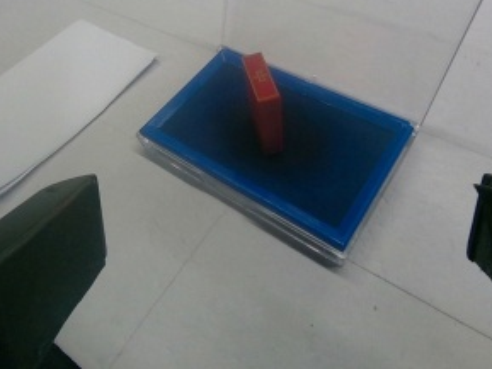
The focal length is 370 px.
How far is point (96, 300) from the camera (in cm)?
18.1
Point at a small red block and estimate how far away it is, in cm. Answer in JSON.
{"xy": [266, 102], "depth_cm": 16.3}
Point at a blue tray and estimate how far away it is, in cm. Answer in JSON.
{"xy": [363, 204], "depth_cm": 17.7}
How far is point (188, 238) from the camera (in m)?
0.194
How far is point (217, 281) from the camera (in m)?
0.180
